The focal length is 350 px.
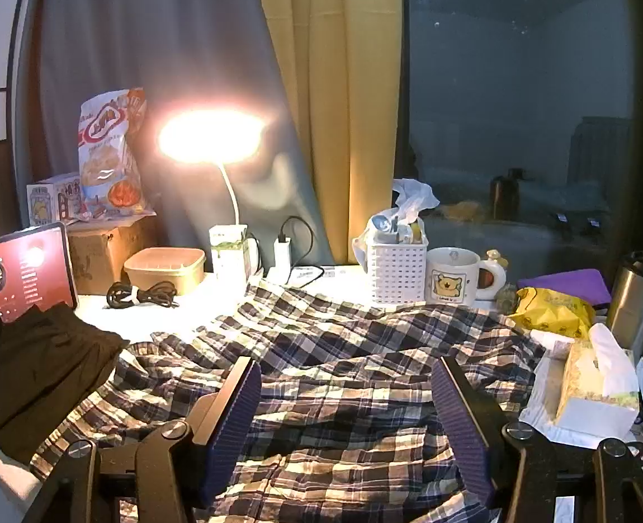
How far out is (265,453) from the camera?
29.3 centimetres

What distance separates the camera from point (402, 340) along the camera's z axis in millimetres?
444

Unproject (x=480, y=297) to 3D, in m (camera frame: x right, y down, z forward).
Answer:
(0.284, 0.064, 0.568)

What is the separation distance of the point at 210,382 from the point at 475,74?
735mm

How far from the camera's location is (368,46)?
1.387ft

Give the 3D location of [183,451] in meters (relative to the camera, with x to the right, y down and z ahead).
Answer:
(-0.035, 0.046, 0.070)

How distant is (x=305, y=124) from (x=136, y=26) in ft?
1.48

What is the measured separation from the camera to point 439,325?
1.463ft

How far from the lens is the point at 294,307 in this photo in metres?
0.57

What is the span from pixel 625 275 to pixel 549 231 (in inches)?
18.42

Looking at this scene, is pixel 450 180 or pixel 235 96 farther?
pixel 450 180

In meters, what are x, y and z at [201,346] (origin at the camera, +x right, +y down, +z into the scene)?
(-0.166, 0.114, 0.439)

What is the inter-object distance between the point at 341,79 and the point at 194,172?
1.090 ft

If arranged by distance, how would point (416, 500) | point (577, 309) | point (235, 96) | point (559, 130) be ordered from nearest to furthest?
point (416, 500), point (577, 309), point (235, 96), point (559, 130)

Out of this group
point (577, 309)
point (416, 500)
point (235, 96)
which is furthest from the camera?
point (235, 96)

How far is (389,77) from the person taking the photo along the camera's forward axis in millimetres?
449

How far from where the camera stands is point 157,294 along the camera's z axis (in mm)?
600

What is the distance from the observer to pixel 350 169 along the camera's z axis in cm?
57.4

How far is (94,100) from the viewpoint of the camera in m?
0.61

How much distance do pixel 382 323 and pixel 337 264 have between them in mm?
265

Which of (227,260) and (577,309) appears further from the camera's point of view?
(227,260)

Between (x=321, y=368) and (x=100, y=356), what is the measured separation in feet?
1.04

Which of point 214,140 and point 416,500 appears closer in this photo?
point 416,500
